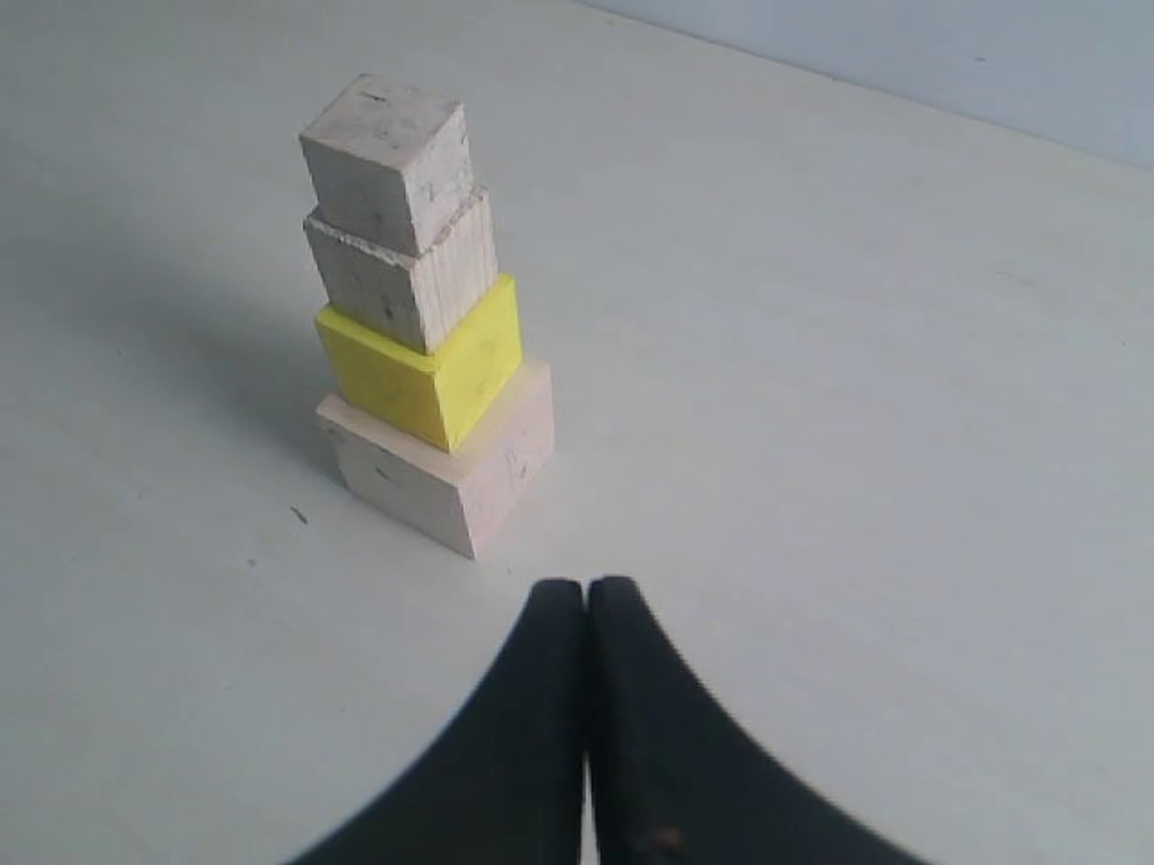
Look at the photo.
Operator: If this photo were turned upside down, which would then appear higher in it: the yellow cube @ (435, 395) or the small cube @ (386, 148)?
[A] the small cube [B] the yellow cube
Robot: B
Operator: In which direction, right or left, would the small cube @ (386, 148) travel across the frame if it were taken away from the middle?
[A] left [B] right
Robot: A
